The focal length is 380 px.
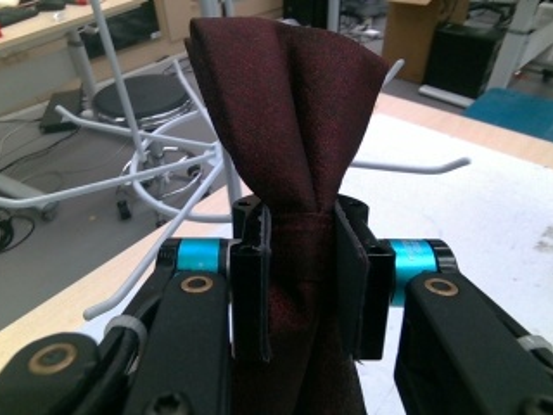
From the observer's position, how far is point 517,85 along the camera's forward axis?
2286 millimetres

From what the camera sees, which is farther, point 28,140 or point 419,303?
point 28,140

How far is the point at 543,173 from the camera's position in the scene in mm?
507

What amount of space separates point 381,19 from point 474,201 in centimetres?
326.3

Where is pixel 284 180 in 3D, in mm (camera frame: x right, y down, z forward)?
(2, -7, 96)

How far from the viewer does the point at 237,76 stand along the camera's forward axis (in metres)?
0.09

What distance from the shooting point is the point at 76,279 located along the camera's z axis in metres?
1.24

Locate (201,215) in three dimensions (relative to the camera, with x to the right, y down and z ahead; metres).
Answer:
(-0.089, 0.009, 0.438)

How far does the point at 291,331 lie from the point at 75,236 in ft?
4.95

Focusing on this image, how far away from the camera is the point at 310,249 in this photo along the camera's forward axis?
0.317 feet

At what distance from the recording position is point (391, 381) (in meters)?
0.30

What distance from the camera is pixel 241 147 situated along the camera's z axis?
94 mm

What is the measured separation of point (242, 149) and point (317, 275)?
0.04 m

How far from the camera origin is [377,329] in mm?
82

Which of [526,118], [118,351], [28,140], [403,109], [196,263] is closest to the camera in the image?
[118,351]

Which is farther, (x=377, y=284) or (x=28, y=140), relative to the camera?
(x=28, y=140)

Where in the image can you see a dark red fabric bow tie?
(287,130)

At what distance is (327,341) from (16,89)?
1.83 metres
